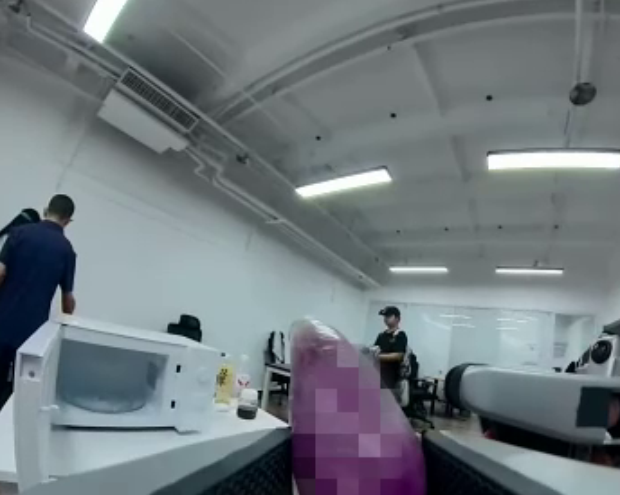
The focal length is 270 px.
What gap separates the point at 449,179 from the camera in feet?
12.45

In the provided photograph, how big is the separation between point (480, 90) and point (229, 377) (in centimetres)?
323.3

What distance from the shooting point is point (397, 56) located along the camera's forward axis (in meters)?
2.34

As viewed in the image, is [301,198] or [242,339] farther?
[301,198]

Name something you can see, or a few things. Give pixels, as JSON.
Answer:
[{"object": "eggplant", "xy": [354, 454]}]

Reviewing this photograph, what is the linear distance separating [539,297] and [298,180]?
5409 mm

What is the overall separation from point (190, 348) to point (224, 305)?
336.2 cm

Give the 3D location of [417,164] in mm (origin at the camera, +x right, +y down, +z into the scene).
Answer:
(1492, -1240, 3731)

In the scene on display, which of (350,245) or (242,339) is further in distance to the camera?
(350,245)

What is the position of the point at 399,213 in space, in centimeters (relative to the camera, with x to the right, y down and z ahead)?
(168.6, -69.8, 509.0)

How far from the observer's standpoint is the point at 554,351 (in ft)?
12.43

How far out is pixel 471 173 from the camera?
3.52 metres

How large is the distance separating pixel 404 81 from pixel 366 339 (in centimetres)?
540.8

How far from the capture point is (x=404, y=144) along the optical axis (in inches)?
135.02

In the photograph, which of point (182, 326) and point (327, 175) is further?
point (327, 175)

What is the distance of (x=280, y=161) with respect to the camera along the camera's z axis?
4361 mm

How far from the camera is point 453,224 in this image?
16.206 feet

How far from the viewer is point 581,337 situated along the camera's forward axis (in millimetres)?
3574
